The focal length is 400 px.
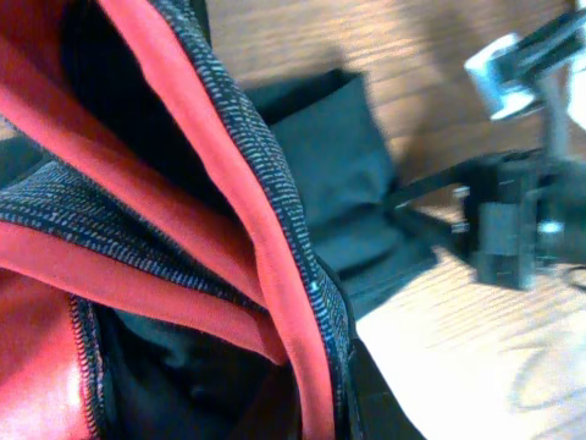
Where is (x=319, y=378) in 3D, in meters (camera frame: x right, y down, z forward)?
(0.005, 0.029, 0.072)

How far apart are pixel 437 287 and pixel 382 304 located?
47 millimetres

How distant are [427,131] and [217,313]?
249 mm

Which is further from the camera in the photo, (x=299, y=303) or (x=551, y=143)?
(x=551, y=143)

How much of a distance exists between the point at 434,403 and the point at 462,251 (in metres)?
0.139

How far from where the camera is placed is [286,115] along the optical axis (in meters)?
0.272

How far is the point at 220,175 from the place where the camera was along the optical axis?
0.218 feet

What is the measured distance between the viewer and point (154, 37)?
0.061 meters

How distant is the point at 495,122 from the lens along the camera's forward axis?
30.3cm

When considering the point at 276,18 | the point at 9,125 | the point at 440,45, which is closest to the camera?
the point at 9,125

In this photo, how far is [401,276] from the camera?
0.280 meters

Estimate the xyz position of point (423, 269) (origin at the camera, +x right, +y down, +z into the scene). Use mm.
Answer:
(96, 36, 286)

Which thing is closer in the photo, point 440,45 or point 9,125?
point 9,125

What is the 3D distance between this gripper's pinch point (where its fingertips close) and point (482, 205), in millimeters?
156

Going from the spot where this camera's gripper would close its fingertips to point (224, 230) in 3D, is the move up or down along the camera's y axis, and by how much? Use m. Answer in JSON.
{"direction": "up", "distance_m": 0.031}

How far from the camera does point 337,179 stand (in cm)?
27.0

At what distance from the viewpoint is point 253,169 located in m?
0.067

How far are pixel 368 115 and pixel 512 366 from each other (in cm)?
23.2

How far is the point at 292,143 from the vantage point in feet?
0.865

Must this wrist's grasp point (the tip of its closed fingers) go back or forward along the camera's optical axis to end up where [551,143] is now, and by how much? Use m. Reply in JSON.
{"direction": "forward", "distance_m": 0.116}

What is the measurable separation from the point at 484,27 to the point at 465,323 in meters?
0.234

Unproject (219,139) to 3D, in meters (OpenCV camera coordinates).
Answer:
(-0.012, -0.013, 0.065)

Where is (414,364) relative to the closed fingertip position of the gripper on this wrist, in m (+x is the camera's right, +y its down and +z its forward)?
(0.085, 0.075, 0.197)

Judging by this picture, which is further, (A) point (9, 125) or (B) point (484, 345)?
(B) point (484, 345)

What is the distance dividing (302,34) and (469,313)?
24.2 centimetres

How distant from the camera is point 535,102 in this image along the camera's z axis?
7.78 inches

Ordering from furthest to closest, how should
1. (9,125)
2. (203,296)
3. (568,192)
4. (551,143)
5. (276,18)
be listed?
(276,18)
(9,125)
(551,143)
(568,192)
(203,296)
